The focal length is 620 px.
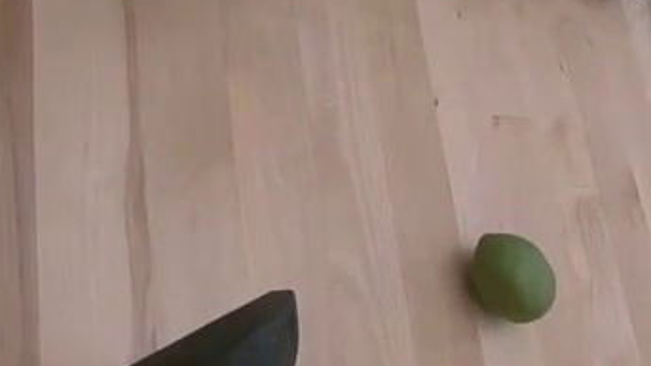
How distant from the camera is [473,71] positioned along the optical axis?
0.449 meters

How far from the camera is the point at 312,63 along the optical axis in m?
0.398

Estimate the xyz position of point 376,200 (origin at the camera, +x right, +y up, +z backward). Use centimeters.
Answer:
(3.3, -1.1, -38.2)

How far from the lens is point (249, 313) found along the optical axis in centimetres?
9.8

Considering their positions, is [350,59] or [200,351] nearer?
[200,351]

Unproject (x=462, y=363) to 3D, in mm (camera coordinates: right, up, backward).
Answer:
(83, -111, -365)

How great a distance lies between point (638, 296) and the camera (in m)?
0.437

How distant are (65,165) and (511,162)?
0.279 meters

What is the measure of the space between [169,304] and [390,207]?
139 millimetres

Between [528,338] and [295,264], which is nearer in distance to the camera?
[295,264]

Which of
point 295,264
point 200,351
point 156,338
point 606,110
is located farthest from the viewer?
point 606,110

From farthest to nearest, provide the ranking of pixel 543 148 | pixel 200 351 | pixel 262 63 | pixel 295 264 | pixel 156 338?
pixel 543 148 → pixel 262 63 → pixel 295 264 → pixel 156 338 → pixel 200 351

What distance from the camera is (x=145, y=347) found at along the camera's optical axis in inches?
12.16

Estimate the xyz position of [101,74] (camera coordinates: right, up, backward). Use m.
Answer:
(-0.112, 0.055, -0.348)

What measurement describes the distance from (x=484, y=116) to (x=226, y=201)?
19.9 cm

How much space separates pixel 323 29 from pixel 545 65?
7.54 inches

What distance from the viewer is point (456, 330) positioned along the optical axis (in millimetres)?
371

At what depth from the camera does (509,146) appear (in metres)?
0.438

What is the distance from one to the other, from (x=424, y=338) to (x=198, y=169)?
0.526 feet

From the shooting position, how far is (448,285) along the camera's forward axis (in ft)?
1.246

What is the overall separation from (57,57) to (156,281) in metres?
0.124

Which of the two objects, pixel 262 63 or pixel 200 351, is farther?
pixel 262 63

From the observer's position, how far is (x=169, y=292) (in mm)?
321
